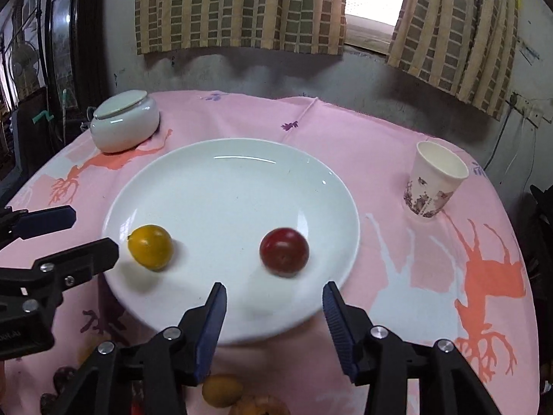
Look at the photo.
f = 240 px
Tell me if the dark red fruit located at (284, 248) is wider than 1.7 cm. Yes
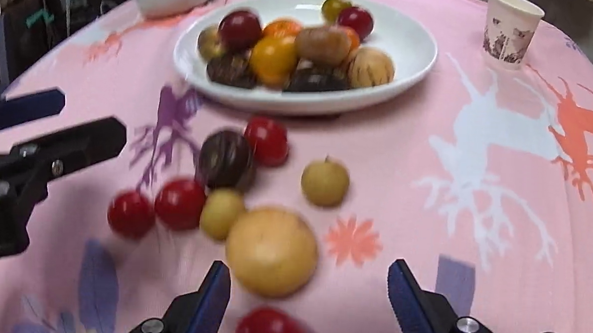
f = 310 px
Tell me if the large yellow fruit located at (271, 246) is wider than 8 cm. No
